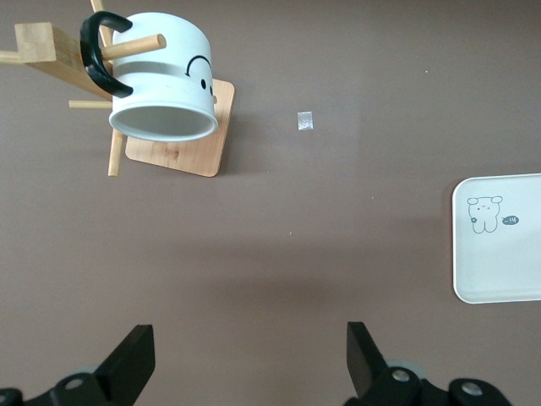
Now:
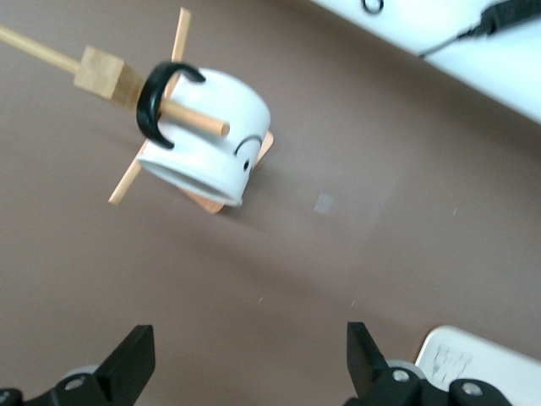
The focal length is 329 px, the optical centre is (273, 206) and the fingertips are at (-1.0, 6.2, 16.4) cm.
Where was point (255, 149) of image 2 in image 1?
[206, 68]
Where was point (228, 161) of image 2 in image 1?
[184, 83]
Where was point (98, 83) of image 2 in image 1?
[39, 51]
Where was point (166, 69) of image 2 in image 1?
[91, 18]
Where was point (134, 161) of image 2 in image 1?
[113, 130]
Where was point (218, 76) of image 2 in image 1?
[142, 15]
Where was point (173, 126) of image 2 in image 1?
[126, 74]
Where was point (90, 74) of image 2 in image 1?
[29, 46]
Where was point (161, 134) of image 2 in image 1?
[118, 82]
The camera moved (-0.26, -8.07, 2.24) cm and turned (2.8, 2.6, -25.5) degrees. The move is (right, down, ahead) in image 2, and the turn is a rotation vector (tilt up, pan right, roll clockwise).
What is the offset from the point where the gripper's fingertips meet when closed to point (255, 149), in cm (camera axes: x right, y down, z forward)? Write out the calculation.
In image 1: (206, 68)
Lens distortion: small
With the camera's turn undone = (206, 68) rotated by (-2.8, -2.6, 25.5) degrees = (254, 67)
Parallax in y = 67 − 149 = -82 px
Pixels from centre = 67 − 206 = -139 px
Depth = (focal length × move down − pixels from centre × move ahead) ÷ parallax = (329 × (-8.07) − (-139) × 2.24) ÷ (-82) = (-2655.03 − (-311.36)) ÷ (-82) = -2343.67 ÷ (-82) = 28.6 cm
Right of the camera = (x − centre x) × depth ÷ focal length = (255 − 273) × 28.6 ÷ 329 = -1.6 cm
Down from the camera = (y − centre y) × depth ÷ focal length = (149 − 206) × 28.6 ÷ 329 = -5.0 cm
Offset = (right, down, depth) − fingertips = (-1.6, -5.0, 28.6) − (-1.0, 6.2, 16.4) = (-0.6, -11.2, 12.2) cm
Between the fingers? no
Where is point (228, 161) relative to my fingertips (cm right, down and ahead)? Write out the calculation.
In image 1: (184, 83)
Lens distortion: small
With the camera's turn undone = (184, 83) rotated by (-2.8, -2.6, 25.5) degrees = (228, 70)
Parallax in y = 70 − 161 = -91 px
Pixels from centre = 70 − 206 = -136 px
Depth = (focal length × move down − pixels from centre × move ahead) ÷ parallax = (329 × (-8.07) − (-136) × 2.24) ÷ (-91) = (-2655.03 − (-304.64)) ÷ (-91) = -2350.39 ÷ (-91) = 25.8 cm
Right of the camera = (x − centre x) × depth ÷ focal length = (228 − 273) × 25.8 ÷ 329 = -3.5 cm
Down from the camera = (y − centre y) × depth ÷ focal length = (161 − 206) × 25.8 ÷ 329 = -3.5 cm
Offset = (right, down, depth) − fingertips = (-3.5, -3.5, 25.8) − (-1.0, 6.2, 16.4) = (-2.5, -9.7, 9.4) cm
Between the fingers? no
